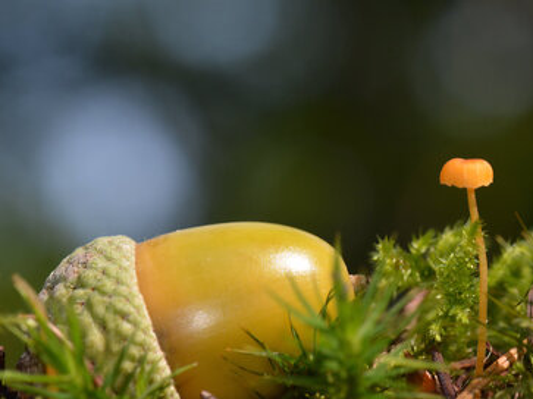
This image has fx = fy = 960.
Query: how far is it pixel 112,301 to the orange mushroom at 475,181
No need to be exact.
Result: 4 cm
Query: What's the range from the camera to the mushroom stem at 480,282? No need to be exact.
Result: I'd say 9 cm.
Query: what depth is the orange mushroom at 475,181 at
No need to be exact.
Result: Approximately 9 cm.
Query: Please estimate how far the mushroom cap at 466,173 lies from the acorn at 196,305. No need to be exact.
Result: That's roughly 3 cm.
Query: Less than 4 cm between the lens and pixel 194,279? (yes/no)
Result: No
Query: what is distance of the mushroom cap at 466,173 to the camera
No need to be exact.
Result: The depth is 9 cm.
Query: Can you tell how far the acorn at 196,305 is from the camera? No need to be exact.
Result: 9 cm or so.
Query: How far off is the textured acorn cap at 110,313 from the mushroom stem at 480,282? No need to be exact.
Result: That's roughly 4 cm.
